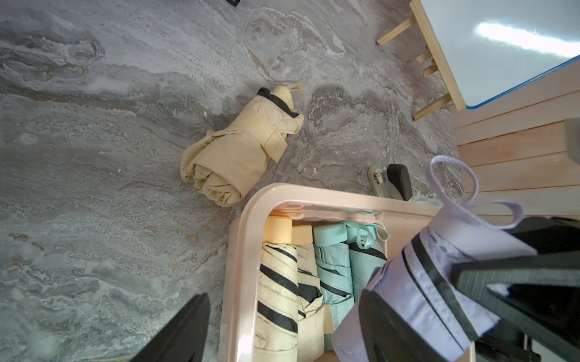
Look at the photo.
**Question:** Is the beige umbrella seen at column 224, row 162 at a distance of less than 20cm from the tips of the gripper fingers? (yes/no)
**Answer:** Yes

